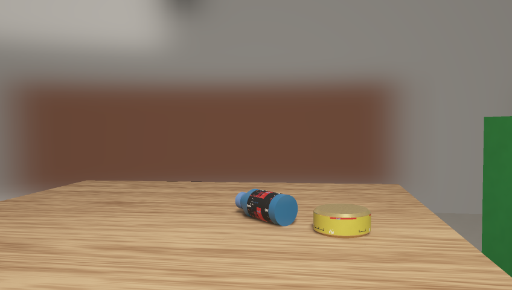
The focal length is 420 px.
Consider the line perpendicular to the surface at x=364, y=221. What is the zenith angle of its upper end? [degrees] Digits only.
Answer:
90
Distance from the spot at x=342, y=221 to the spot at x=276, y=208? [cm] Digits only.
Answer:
11.1
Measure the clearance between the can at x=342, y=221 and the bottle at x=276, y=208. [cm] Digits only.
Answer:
3.7
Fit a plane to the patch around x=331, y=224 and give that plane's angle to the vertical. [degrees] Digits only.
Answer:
0
